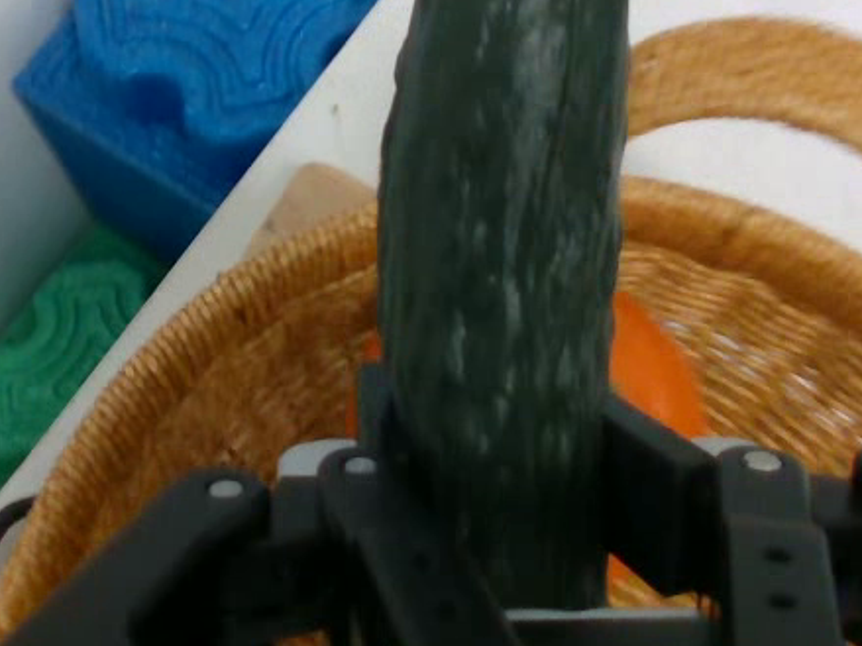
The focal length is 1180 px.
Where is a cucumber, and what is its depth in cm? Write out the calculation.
Position in the image: (509, 215)
Opposite edges: (379, 204), (620, 216)
Size in the image = √((620 − 379)² + (216 − 204)²) = 241 px
Actual size ≈ 3.1 cm
Depth = focal length × actual size ÷ size in the image = 1180 × 3.1 ÷ 241 = 15.2 cm
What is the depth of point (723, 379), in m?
0.329
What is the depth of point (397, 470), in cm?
14.6
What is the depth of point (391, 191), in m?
0.159
